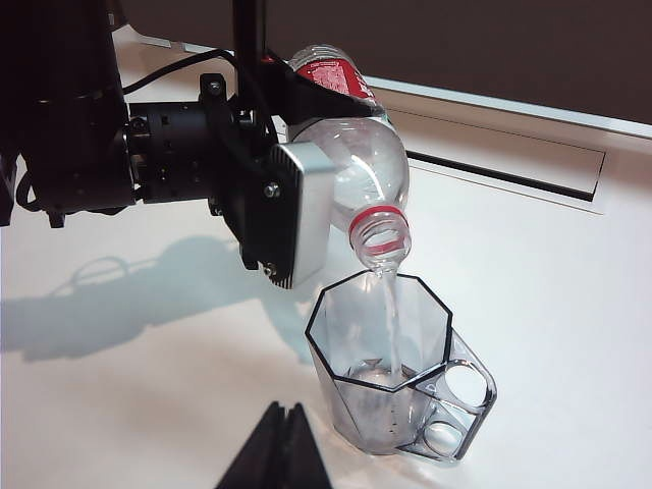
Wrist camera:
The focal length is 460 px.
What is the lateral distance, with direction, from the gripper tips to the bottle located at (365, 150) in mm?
Right by 23 millimeters
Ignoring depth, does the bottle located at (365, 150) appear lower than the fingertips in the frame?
No
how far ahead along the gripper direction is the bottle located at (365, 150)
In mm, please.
178 millimeters
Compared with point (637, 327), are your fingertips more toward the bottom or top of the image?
Bottom
